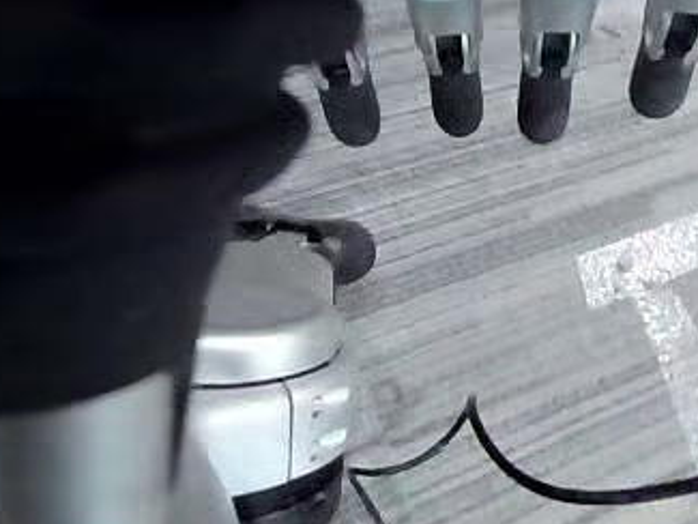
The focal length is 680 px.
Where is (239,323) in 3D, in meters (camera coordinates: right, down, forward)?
(-0.043, 0.025, 0.284)

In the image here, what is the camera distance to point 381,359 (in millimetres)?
583

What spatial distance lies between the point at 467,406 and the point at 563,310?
12.3cm

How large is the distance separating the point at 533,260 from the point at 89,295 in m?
0.55

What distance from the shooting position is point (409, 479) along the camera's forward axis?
0.58 m

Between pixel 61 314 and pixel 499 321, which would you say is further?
pixel 499 321

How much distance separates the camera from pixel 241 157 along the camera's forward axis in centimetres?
6.9

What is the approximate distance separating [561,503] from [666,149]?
0.34 meters

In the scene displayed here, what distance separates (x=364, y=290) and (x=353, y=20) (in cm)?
50.6

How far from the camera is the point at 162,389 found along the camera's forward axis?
4.09 inches

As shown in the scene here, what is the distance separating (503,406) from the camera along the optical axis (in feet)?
1.92

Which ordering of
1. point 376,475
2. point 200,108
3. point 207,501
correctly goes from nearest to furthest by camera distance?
point 200,108 → point 207,501 → point 376,475

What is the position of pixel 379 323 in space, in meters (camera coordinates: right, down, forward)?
(0.027, 0.053, 0.584)

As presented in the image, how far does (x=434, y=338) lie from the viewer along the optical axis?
58.6 cm

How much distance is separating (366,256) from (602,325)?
0.23 meters

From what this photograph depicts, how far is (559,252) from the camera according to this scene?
593mm

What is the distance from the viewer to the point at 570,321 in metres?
0.59

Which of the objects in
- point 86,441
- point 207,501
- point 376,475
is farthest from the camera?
point 376,475

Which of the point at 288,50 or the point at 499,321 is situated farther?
the point at 499,321

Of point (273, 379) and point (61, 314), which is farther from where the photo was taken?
point (273, 379)

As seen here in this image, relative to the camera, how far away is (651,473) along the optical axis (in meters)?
0.59

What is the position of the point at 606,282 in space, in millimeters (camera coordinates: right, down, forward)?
(237, 20, 595)

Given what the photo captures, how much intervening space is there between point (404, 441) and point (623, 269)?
0.25m
